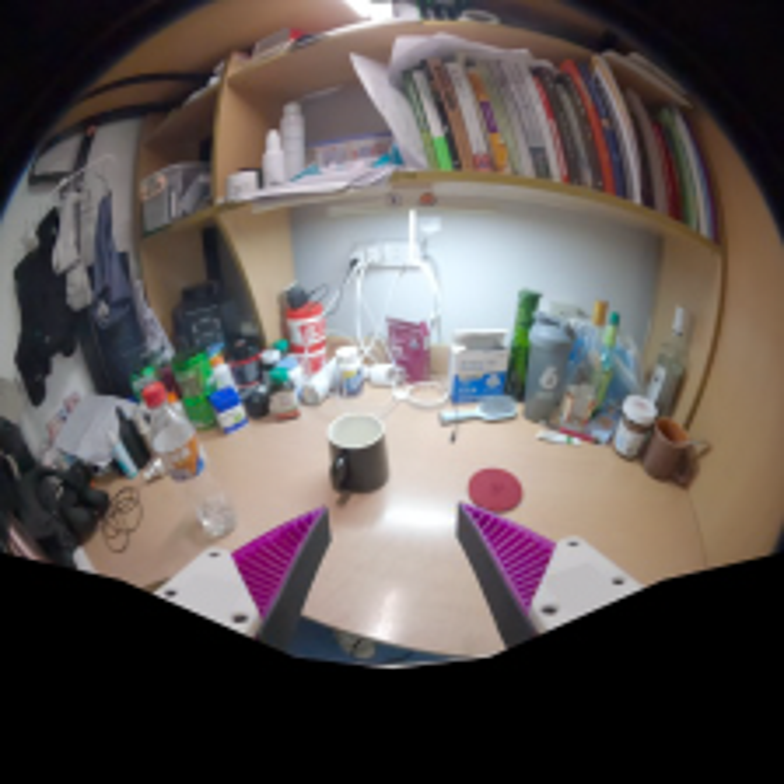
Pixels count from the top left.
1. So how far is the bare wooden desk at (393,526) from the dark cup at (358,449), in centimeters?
12.8 cm
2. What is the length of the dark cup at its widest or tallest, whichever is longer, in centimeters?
12.2 cm
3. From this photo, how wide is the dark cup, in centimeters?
8.5 cm
